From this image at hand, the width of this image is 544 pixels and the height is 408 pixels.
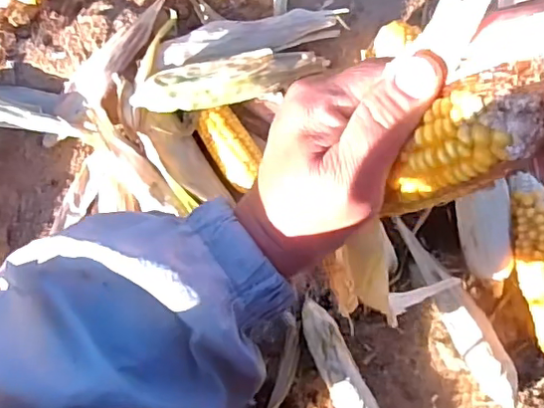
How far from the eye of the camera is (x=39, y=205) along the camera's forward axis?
0.56 metres

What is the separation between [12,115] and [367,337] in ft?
1.35

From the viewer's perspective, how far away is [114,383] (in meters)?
0.23

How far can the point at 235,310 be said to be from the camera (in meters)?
0.25

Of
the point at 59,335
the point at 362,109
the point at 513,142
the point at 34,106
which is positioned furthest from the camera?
the point at 34,106

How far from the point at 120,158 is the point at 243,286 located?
0.31 metres

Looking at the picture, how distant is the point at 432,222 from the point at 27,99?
0.42 metres

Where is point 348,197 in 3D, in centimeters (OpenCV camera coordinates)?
(2.9, -0.3, 22.3)

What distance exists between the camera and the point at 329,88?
0.23 m

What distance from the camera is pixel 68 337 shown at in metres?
0.24

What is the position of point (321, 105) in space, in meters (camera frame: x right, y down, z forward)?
(0.020, -0.040, 0.229)

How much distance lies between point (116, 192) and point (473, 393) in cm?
40.5

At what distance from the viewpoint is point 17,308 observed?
24.8cm

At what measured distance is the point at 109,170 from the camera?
52.8 cm

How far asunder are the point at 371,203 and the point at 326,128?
0.114 ft

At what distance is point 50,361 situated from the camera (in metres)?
0.23

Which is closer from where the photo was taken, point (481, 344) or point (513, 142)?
point (513, 142)

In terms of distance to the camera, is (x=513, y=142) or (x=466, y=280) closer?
(x=513, y=142)

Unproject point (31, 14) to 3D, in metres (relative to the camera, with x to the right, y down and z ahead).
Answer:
(-0.250, -0.197, 0.563)

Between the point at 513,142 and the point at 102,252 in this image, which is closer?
the point at 513,142

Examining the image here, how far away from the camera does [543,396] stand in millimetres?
604

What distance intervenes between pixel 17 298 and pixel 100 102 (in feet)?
1.06

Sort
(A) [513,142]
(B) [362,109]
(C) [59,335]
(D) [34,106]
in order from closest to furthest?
(A) [513,142], (B) [362,109], (C) [59,335], (D) [34,106]
